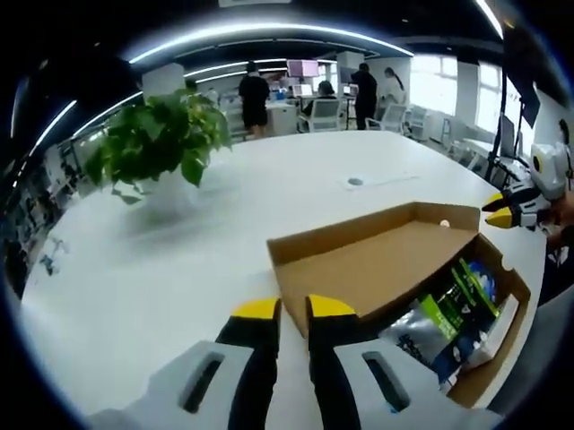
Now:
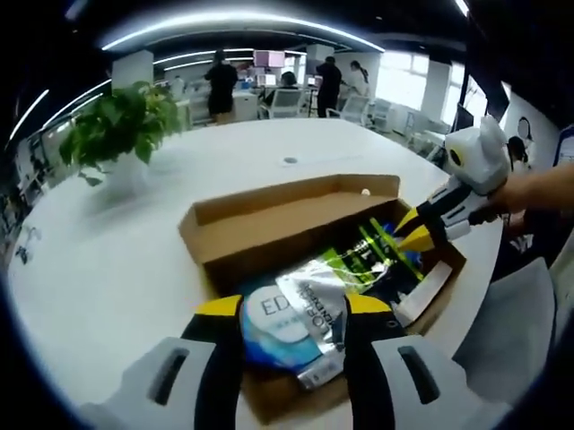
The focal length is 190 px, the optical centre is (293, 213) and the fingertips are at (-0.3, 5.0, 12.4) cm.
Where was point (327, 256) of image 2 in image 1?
[426, 303]
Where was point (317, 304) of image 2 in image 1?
[416, 353]
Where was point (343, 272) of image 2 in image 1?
[439, 319]
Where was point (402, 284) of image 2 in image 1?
[482, 323]
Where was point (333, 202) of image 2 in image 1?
[412, 234]
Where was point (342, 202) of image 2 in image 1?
[422, 235]
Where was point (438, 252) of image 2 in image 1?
[509, 286]
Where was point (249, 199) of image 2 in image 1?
[332, 235]
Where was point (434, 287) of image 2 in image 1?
[506, 322]
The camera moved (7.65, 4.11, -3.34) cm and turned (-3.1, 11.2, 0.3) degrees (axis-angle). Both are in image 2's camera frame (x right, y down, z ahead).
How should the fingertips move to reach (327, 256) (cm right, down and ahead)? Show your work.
Match in image 1: (426, 303)
Lens distortion: too large to triangulate
Depth ≈ 22.7 cm
Right of the camera ≈ 4.2 cm
Down from the camera ≈ 5.3 cm
From the fingertips = (right, down, depth) - fingertips = (4.2, 5.3, 22.7) - (-0.3, 5.0, 12.4) = (4.5, 0.3, 10.3) cm
Between the fingers? no
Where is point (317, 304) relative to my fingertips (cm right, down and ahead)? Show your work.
Match in image 1: (416, 353)
Lens distortion: too large to triangulate
Depth ≈ 19.0 cm
Right of the camera ≈ 2.6 cm
Down from the camera ≈ 10.0 cm
From the fingertips = (right, down, depth) - fingertips = (2.6, 10.0, 19.0) - (-0.3, 5.0, 12.4) = (2.9, 5.0, 6.6) cm
Between the fingers? no
